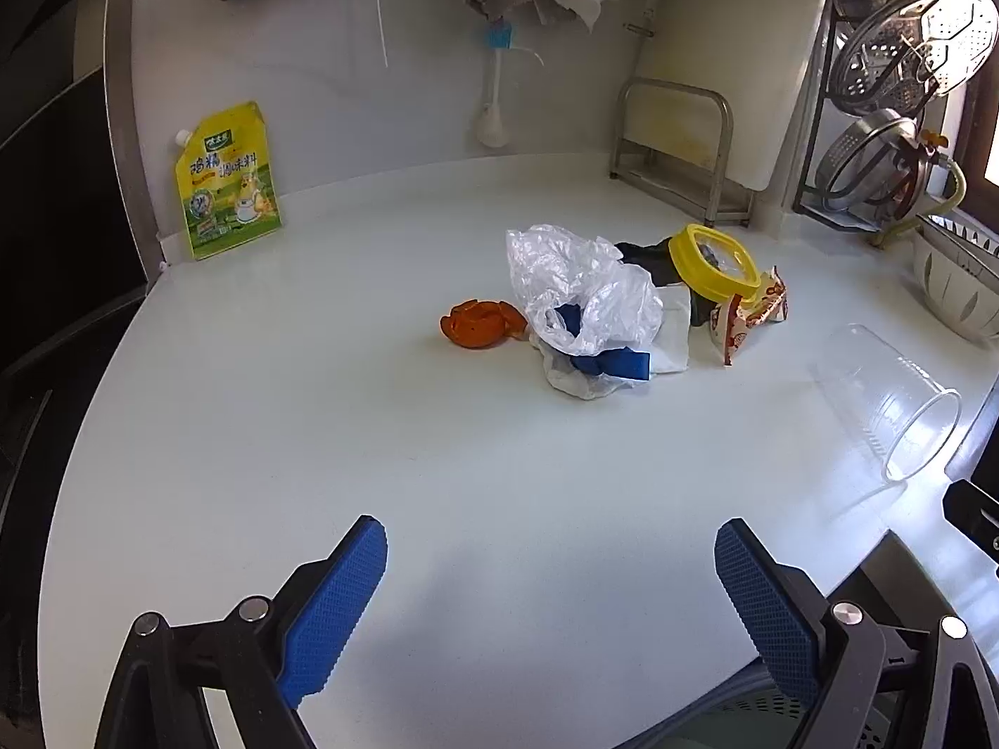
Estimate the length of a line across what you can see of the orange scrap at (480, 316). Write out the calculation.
True span ~ 3.0 cm
Edges: (476, 299), (489, 345)
Span in pixels = sqrt((489 - 476)**2 + (345 - 299)**2) = 48 px
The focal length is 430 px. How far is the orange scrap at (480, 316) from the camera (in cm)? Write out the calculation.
Distance from the camera = focal length * true span / span in pixels = 430 * 3.0 / 48 = 26.9 cm
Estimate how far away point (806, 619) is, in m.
0.065
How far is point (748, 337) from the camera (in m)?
0.296
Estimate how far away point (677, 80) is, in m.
0.427
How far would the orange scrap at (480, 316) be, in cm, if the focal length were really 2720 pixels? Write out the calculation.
Distance from the camera = focal length * true span / span in pixels = 2720 * 3.0 / 48 = 170.0 cm
